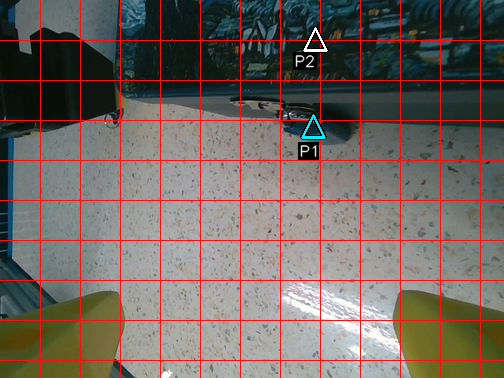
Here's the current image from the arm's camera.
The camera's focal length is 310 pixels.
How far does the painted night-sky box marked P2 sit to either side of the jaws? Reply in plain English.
It's 0.016 metres to the right.
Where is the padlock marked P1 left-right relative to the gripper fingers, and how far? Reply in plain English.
0.025 metres to the right or so.
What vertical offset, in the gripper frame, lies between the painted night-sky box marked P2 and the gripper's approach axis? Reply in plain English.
Go 0.072 metres up.
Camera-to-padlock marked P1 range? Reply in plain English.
Around 0.137 metres.
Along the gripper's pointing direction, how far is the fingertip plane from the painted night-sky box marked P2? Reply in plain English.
Approx. 0.028 metres.
